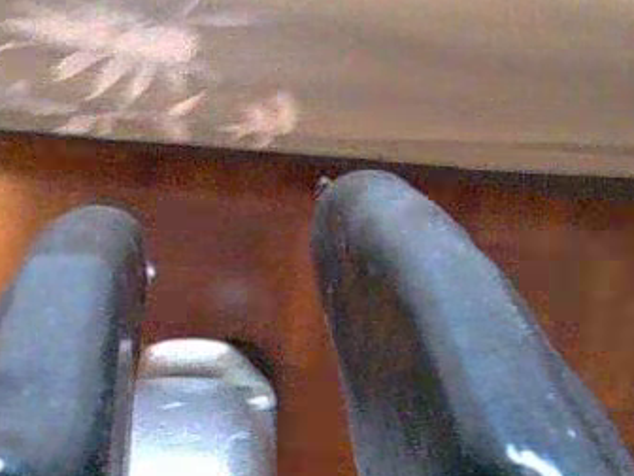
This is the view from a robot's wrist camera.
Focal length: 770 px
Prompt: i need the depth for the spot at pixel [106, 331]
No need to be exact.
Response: 6 cm

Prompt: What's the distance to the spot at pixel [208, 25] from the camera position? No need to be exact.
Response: 36 cm

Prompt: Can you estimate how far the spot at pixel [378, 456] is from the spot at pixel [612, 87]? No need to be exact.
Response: 36 cm

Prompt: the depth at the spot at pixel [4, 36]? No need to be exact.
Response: 37 cm

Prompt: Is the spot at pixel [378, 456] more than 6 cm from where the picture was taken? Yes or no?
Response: Yes

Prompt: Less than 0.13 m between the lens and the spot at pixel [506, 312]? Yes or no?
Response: Yes

